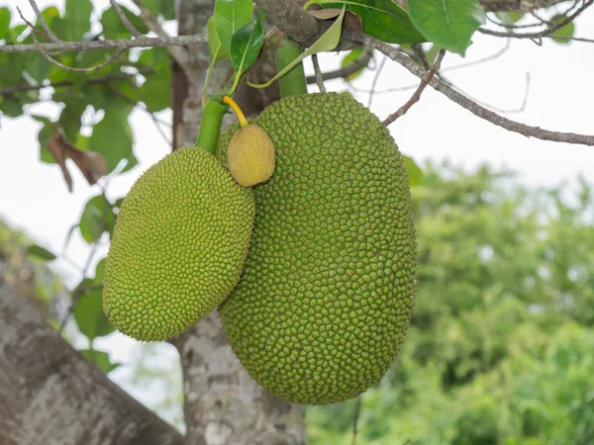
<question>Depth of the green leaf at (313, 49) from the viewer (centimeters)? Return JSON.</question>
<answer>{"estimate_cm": 131}</answer>
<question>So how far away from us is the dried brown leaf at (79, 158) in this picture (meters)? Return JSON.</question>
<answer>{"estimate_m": 1.90}</answer>
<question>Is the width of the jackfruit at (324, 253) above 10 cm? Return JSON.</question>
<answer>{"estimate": true}</answer>
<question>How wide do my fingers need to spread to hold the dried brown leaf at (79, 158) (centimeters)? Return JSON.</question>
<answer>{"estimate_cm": 6}</answer>
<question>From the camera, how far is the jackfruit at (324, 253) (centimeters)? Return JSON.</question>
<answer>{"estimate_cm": 132}</answer>
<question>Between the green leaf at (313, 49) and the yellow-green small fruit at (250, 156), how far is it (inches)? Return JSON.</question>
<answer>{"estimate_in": 6}</answer>
